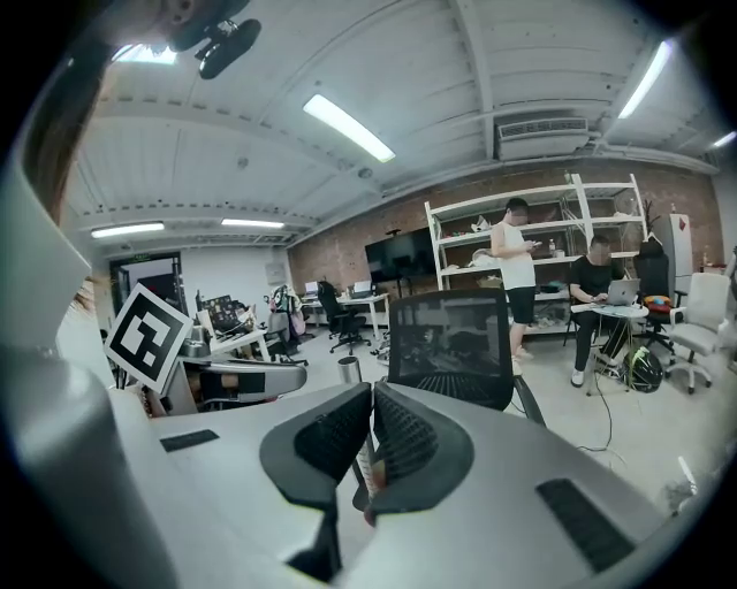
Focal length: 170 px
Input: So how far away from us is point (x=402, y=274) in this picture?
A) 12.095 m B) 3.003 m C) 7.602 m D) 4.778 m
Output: B
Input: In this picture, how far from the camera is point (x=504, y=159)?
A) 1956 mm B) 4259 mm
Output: A
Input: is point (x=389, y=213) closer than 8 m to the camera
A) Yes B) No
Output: A
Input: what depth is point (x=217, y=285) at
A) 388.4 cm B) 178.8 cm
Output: A
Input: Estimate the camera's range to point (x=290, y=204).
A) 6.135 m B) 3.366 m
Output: B
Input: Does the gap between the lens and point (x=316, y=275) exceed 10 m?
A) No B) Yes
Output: A
